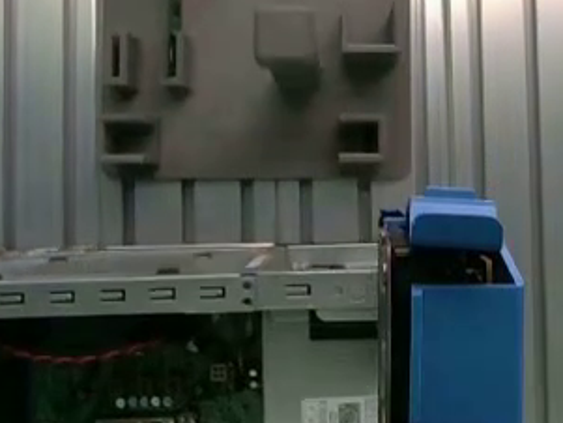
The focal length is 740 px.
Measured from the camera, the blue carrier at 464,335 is 12.3cm away.
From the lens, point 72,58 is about 51.8cm away.
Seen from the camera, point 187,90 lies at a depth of 50.4cm.
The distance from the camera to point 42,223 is 52.3cm.
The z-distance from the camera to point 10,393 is 49.2cm.
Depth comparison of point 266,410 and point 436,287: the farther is point 266,410.
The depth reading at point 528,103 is 49.4cm.
